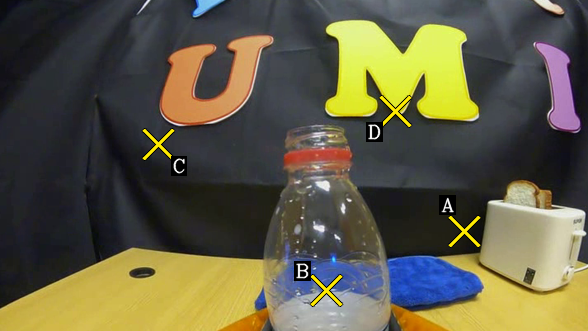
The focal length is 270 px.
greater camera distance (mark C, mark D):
mark C
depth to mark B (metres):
0.08
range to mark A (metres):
0.43
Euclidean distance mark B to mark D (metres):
0.46
